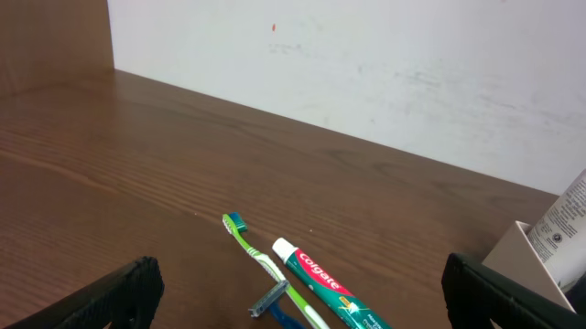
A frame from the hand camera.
**Question:** How far away along the pointing direction is the toothpaste tube seen at (294, 255) from the gripper fingertips in cm? Just the number.
**Answer:** 15.4

**Question:** From the tips of the fingers, how far is it to the green toothbrush seen at (234, 224) in cm? Just the number.
**Answer:** 24.3

